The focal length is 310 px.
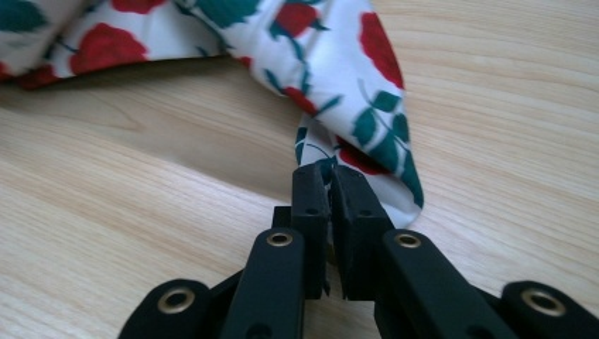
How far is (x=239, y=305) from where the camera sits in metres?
0.052

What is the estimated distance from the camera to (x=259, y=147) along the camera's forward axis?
0.131 m

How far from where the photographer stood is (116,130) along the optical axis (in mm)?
134

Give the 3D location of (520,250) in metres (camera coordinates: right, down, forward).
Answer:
(0.081, 0.029, 0.111)

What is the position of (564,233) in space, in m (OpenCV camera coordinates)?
(0.100, 0.024, 0.114)

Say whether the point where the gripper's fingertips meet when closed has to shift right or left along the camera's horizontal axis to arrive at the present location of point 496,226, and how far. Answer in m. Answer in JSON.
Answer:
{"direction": "right", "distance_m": 0.066}

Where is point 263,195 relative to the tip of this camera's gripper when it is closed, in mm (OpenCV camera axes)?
(-23, 2, 7)

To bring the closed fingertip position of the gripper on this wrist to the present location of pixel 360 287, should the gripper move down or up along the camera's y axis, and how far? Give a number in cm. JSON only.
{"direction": "down", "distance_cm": 2.1}

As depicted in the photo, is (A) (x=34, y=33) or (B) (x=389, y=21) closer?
(A) (x=34, y=33)

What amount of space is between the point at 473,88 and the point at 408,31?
51 mm

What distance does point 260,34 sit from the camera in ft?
0.370

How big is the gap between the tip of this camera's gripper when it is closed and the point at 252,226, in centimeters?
2.9

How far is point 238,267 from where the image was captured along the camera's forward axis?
0.105m

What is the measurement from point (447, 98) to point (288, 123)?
0.079 meters

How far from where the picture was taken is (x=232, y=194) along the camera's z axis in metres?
0.120

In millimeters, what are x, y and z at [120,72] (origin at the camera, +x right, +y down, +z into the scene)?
(-88, -49, 151)

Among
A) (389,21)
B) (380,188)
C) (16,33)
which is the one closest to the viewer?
(380,188)

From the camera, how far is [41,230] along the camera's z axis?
0.360ft

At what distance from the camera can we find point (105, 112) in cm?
13.9

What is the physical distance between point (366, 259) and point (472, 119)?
10.5cm

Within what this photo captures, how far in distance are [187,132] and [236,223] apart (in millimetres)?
49

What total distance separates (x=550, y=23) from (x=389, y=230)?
20.0cm

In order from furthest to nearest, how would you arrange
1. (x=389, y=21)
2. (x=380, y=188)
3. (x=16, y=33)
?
(x=389, y=21), (x=16, y=33), (x=380, y=188)

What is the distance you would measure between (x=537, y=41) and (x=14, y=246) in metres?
0.265

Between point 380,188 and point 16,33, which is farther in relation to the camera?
point 16,33

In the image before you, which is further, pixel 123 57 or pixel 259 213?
pixel 123 57

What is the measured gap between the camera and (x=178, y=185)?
0.396 feet
